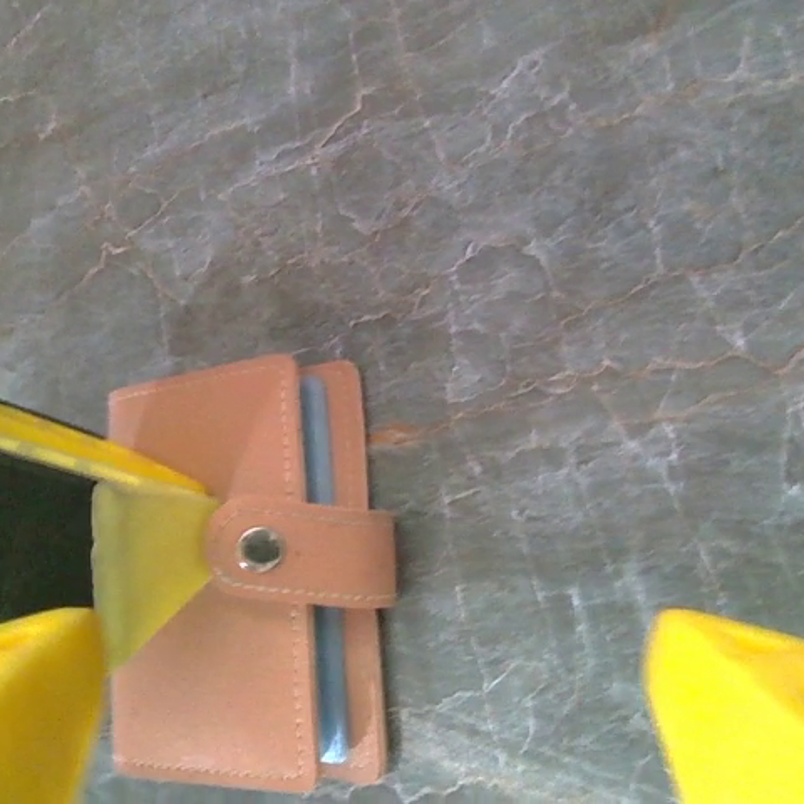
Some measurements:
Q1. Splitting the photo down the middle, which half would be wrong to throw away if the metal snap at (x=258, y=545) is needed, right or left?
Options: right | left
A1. left

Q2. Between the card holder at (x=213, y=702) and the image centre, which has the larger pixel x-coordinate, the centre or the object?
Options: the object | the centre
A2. the centre

